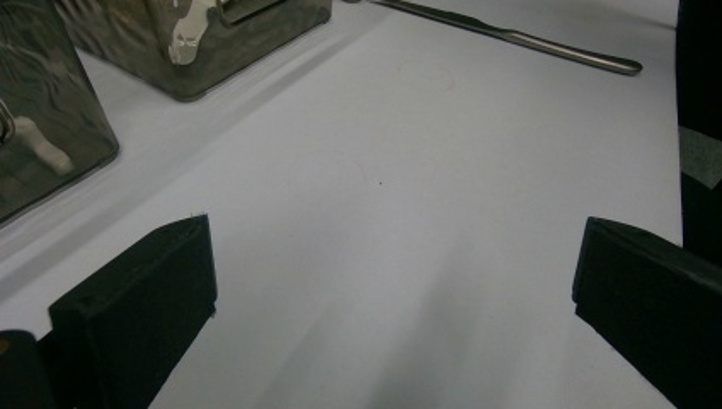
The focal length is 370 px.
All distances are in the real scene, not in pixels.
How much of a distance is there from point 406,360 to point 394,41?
233mm

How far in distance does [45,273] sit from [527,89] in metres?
0.287

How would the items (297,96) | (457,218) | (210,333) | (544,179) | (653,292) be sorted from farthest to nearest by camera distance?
(297,96)
(544,179)
(457,218)
(210,333)
(653,292)

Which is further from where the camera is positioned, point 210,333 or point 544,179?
point 544,179

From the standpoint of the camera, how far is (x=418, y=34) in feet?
0.955

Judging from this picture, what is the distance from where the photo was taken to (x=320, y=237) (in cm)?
16.1

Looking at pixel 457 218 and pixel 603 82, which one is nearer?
pixel 457 218

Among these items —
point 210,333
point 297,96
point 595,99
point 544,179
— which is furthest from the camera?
point 595,99

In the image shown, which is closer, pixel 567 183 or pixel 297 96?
pixel 567 183

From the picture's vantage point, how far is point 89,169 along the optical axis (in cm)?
16.6

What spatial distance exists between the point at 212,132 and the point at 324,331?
0.402 ft

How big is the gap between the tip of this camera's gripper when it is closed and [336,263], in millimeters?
49

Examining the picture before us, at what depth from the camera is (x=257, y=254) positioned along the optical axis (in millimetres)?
152

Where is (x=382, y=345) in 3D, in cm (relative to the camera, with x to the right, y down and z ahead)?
(0.8, 5.1, 13.4)

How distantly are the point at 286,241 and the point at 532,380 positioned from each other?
0.108m

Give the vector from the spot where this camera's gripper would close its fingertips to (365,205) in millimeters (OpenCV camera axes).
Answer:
(-8, -6, 63)

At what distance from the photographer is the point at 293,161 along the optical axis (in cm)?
18.8

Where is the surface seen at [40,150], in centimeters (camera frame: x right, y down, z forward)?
(-12.5, -2.1, 14.4)

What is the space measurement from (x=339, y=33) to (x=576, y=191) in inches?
7.77

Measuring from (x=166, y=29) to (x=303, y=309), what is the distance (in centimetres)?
14.7

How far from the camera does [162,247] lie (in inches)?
2.68

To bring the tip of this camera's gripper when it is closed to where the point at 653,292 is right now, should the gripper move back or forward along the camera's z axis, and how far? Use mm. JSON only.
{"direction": "back", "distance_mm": 45}

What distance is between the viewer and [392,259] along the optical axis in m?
0.158

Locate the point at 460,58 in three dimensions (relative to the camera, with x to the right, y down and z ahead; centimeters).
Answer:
(7.6, -10.8, 27.6)

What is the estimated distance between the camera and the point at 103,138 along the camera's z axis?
16.5 cm

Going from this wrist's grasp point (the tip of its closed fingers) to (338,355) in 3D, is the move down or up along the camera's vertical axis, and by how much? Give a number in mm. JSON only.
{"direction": "down", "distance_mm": 47}

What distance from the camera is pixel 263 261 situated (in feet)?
0.493
